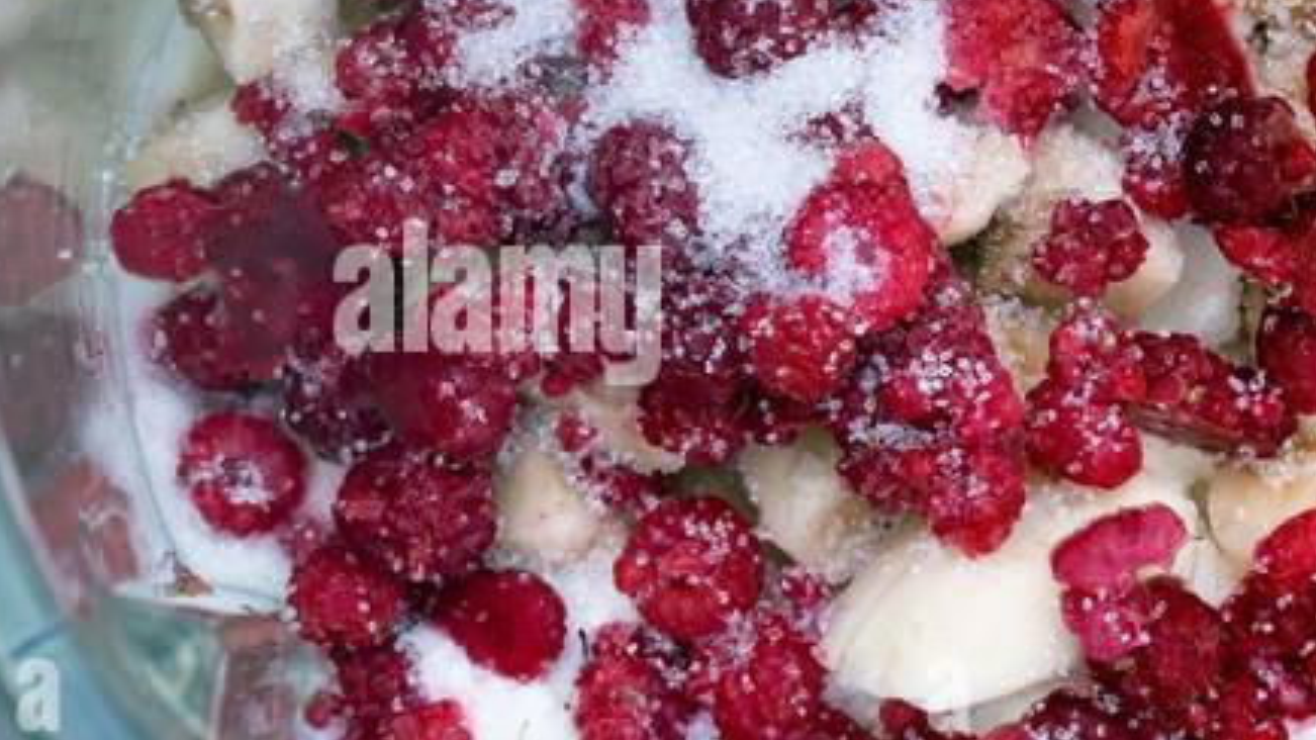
is the point at (614,571) further away than 0.8 meters from cam
Answer yes or no.
No

Roughly how far is the point at (614,571) from the banana chunk at (968,608) in the actual scene? A rough figure will do.
0.03 meters

How far off is the point at (871,326) from the point at (1238,13)? A rough figure will do.
0.04 meters

What distance is the point at (871,326) from the camera at? A rough figure will do.
0.40 meters

Along the viewing direction, how far away is the banana chunk at (968,608)? A rough figure will do.
0.40 meters

How much distance separates the camera from the point at (1238,13)? A rough figure will do.
0.41 meters

